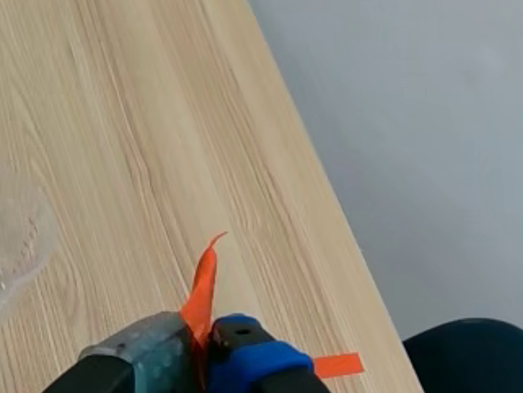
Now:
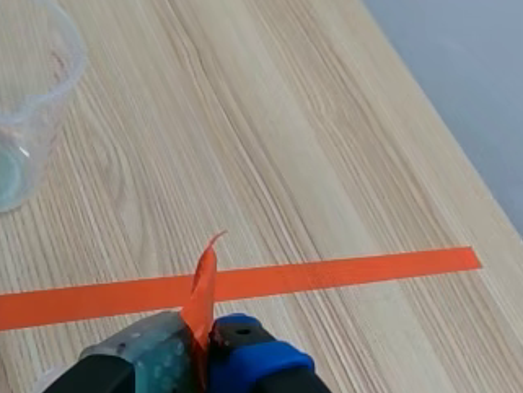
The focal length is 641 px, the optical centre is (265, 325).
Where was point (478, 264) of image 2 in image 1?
[361, 369]
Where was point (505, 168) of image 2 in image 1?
[425, 234]
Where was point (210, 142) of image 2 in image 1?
[151, 262]
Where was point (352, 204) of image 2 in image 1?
[263, 316]
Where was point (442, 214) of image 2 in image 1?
[337, 323]
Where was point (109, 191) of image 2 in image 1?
[65, 310]
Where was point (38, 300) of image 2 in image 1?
out of view
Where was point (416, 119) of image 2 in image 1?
[329, 232]
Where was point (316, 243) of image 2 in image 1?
hidden
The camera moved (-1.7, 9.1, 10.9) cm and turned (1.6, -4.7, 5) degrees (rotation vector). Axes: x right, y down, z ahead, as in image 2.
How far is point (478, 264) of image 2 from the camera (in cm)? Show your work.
Match in image 1: (361, 369)
Lens distortion: small
Without the rotation = (361, 369) rotated by (-1.6, 4.7, -5) degrees = (420, 377)
Parallax in y = 377 − 264 = 113 px
Pixels from centre = 377 − 325 = 52 px
Depth = (focal length × move down − pixels from centre × move ahead) ÷ parallax = (641 × 9.1 − 52 × 10.9) ÷ 113 = (5833.1 − 566.8) ÷ 113 = 5266.3 ÷ 113 = 46.6 cm
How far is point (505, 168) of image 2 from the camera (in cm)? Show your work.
Match in image 1: (425, 234)
Lens distortion: small
Without the rotation = (425, 234) rotated by (-1.6, 4.7, -5) degrees = (473, 234)
Parallax in y = 234 − 168 = 66 px
Pixels from centre = 234 − 325 = -91 px
Depth = (focal length × move down − pixels from centre × move ahead) ÷ parallax = (641 × 9.1 − (-91) × 10.9) ÷ 66 = (5833.1 − (-991.9)) ÷ 66 = 6825 ÷ 66 = 103.4 cm
